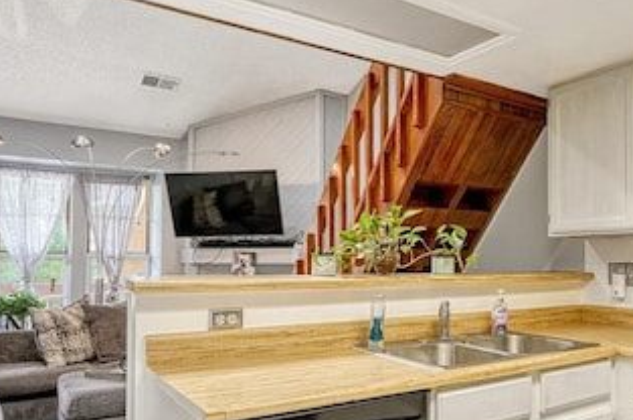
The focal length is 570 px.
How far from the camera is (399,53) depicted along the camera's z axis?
2.64m

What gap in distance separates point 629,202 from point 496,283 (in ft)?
2.46

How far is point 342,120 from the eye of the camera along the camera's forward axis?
5.64 metres

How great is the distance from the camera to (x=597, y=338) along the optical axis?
2.39 m

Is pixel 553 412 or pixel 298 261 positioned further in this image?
pixel 298 261

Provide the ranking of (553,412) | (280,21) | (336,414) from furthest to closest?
(280,21)
(553,412)
(336,414)

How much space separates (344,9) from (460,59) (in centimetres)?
70

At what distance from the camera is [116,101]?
19.7 ft

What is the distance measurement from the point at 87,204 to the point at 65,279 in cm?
88

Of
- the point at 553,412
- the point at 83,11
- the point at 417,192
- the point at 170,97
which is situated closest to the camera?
the point at 553,412

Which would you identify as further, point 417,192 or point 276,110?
point 276,110

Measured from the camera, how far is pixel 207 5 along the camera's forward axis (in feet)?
7.46

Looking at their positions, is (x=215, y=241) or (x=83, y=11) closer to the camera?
(x=83, y=11)

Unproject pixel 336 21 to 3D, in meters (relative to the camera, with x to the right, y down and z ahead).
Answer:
(0.10, -0.75, 2.38)

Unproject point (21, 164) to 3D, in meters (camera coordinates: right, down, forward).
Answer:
(-3.05, -0.45, 6.95)

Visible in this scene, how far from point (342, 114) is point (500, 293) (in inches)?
132

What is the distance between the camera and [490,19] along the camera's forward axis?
223 centimetres

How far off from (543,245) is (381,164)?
1.18 m

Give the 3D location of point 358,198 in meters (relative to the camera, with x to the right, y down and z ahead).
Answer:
(0.29, -0.07, 3.65)

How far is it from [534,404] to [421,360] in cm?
45

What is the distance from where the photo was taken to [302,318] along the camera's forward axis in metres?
2.22

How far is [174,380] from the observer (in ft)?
5.91

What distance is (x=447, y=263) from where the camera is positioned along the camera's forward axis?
261 centimetres
